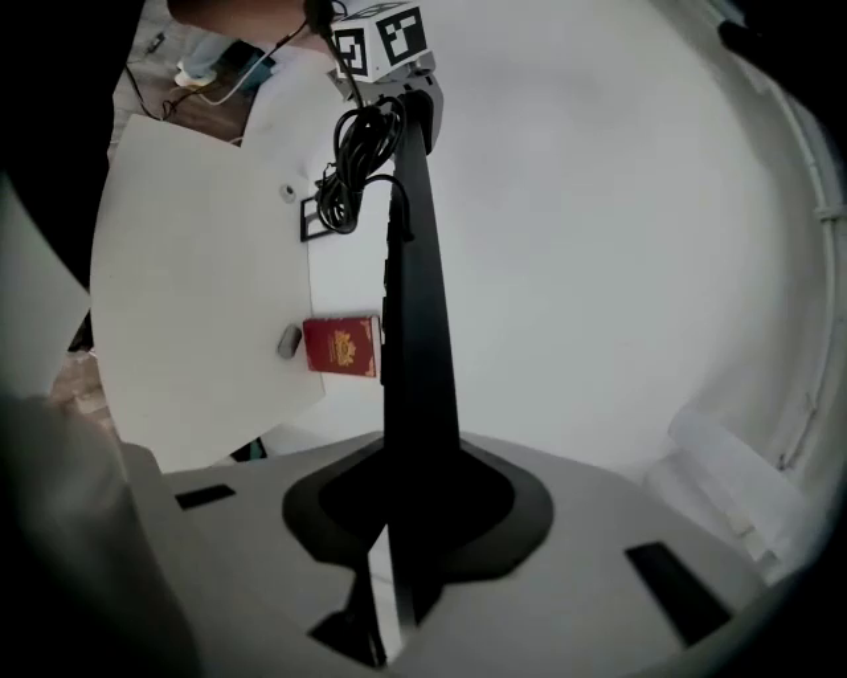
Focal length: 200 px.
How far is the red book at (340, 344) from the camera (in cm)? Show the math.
Actual size ≈ 16.9 cm
Edges: (340, 318), (340, 374)
Size in pixels = 374 - 318 = 56 px
Distance = focal length × actual size / size in pixels = 200 × 16.9 / 56 = 60.4 cm
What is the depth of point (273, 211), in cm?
45.4
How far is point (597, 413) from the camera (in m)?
0.443
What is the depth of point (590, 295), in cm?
40.5
